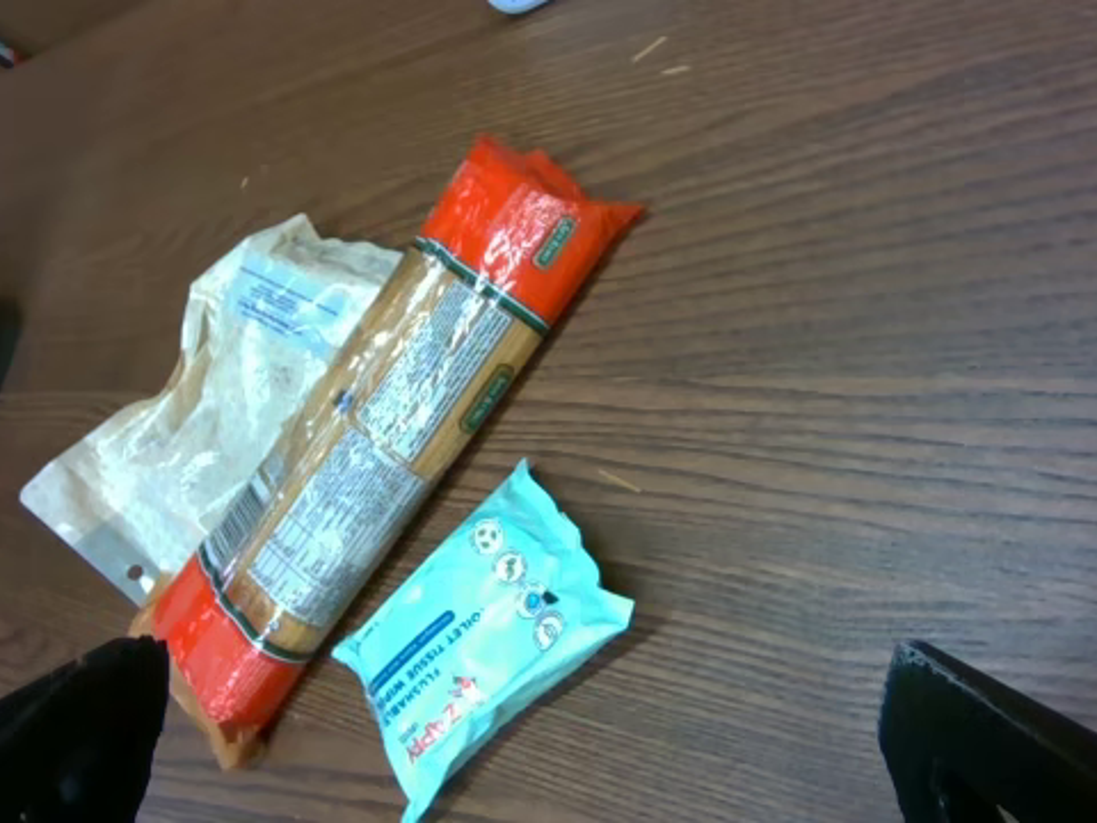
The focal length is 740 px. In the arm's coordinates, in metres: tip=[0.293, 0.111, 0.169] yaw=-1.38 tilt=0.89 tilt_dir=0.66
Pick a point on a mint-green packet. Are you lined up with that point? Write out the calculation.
Mint-green packet: at (503, 613)
Going straight down, the gripper lands at: (787, 672)
Error right in the image: about -0.094 m
Error up in the image: about 0.019 m
Image right, in the arm's axes = (cos(yaw), sin(yaw)) = (cos(-1.38), sin(-1.38)) = (0.190, -0.982)
Image up, in the arm's axes = (-sin(yaw), cos(yaw)) = (0.982, 0.190)
Move = error right * image right + error up * image up = -0.094 * (0.190, -0.982) + 0.019 * (0.982, 0.190) = (0.001, 0.096) m
Target = tip + move = (0.293, 0.111) + (0.001, 0.096) = (0.294, 0.207) m
Distance to move = sqrt(0.001^2 + 0.096^2) = 0.096 m
Lined up (within 0.02 m)? 0.096 >= 0.02, so no
